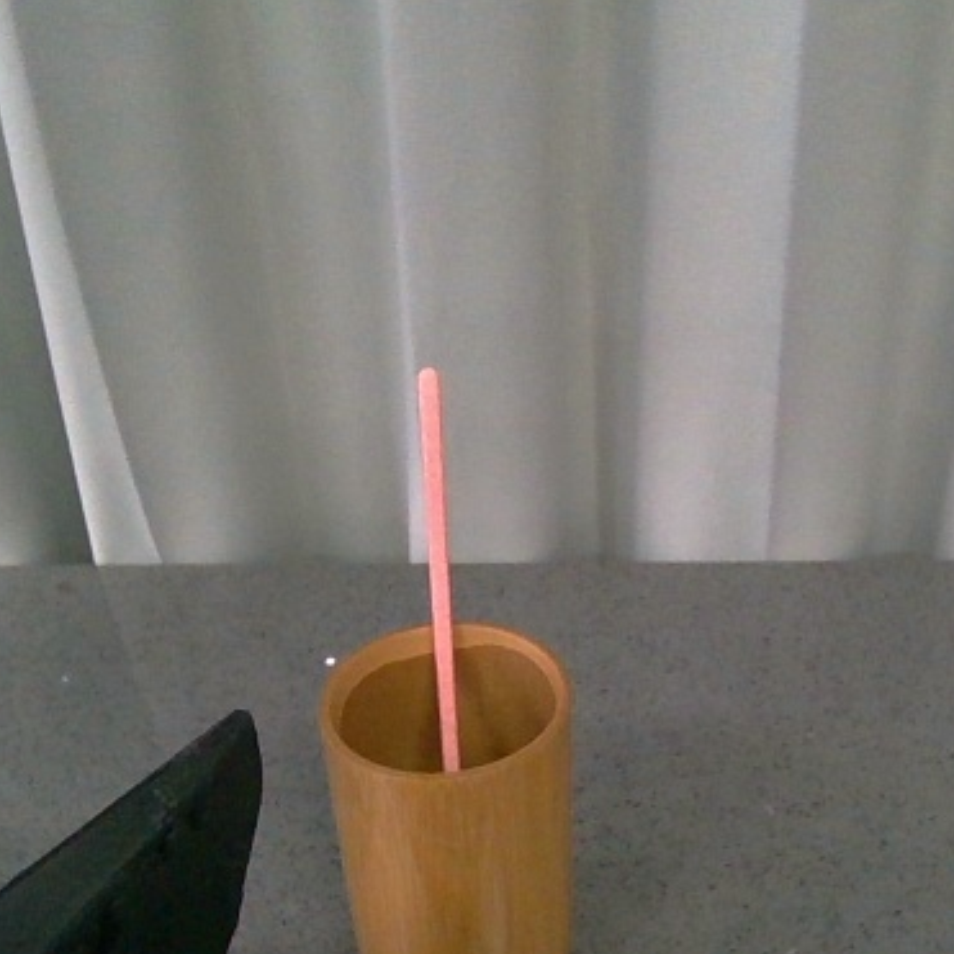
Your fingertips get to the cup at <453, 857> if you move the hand two inches left, seven inches down and six inches forward.
